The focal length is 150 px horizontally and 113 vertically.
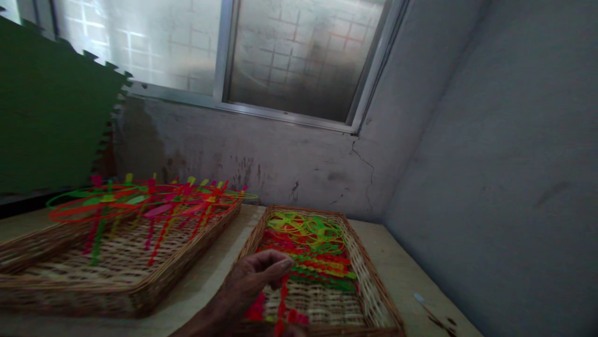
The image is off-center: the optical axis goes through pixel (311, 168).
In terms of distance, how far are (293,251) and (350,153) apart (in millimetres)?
541

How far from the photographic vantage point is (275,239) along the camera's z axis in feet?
1.55

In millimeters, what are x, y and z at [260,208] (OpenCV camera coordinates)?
(-251, 262, 723)

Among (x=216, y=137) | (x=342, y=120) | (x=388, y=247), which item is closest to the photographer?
(x=388, y=247)

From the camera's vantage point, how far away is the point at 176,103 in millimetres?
604

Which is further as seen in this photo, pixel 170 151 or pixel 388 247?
pixel 170 151

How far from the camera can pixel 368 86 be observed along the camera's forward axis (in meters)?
0.66

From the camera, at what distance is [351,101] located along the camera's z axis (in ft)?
2.38

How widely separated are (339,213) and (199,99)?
2.849 feet

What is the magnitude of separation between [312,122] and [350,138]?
0.20m

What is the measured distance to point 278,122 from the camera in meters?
0.62

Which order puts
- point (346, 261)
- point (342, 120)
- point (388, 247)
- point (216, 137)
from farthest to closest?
1. point (342, 120)
2. point (216, 137)
3. point (388, 247)
4. point (346, 261)

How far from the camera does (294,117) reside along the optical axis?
0.67 metres

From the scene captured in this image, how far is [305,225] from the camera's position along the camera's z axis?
510 millimetres

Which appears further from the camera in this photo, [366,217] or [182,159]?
[366,217]

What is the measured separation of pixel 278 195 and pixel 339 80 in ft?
2.59

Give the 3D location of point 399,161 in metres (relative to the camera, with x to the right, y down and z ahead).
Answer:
(0.424, -0.046, 0.702)

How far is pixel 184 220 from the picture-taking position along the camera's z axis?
0.50 m

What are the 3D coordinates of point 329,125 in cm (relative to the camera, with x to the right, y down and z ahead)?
(8.6, -26.6, 68.3)

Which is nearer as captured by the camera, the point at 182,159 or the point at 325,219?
the point at 325,219

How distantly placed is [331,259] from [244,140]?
0.66 m

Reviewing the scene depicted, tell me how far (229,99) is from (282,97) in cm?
26.0

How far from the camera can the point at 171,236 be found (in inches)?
16.75
